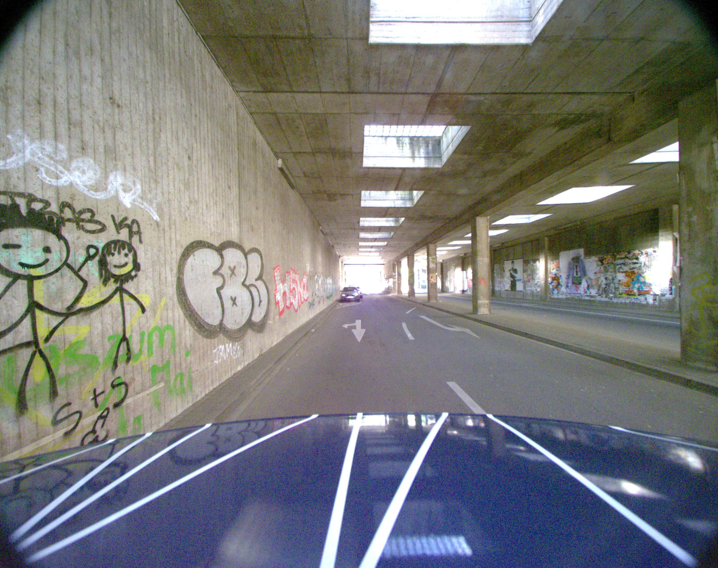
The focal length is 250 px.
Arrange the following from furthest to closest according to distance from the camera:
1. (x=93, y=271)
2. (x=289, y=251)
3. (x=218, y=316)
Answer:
(x=289, y=251), (x=218, y=316), (x=93, y=271)

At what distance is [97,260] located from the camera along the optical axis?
207 centimetres

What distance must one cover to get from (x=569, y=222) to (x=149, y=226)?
18.9 m

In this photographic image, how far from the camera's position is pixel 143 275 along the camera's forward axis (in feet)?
8.26

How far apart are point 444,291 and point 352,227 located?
2824 cm

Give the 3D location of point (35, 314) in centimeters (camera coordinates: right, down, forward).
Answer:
(-216, 18, 168)

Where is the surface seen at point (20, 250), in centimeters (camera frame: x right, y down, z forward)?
(-213, -23, 158)

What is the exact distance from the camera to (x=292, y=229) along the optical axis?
335 inches

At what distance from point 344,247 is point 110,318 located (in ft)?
69.9

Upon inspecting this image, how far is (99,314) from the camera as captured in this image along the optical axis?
82.1 inches

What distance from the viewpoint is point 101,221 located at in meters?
2.11

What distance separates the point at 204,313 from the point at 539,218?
16.7 meters

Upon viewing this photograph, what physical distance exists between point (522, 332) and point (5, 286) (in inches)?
359

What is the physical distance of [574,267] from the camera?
1558 cm

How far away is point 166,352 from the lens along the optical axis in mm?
2793

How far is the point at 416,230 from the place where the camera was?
605 inches

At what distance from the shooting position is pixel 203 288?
3490mm

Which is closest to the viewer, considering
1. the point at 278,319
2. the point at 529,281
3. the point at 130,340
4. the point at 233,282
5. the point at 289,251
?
the point at 130,340

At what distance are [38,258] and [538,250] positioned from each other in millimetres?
23010

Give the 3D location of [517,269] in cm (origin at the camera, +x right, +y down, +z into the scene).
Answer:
(1315, -141, 2106)

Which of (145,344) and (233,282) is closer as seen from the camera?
(145,344)

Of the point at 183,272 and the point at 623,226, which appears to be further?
the point at 623,226
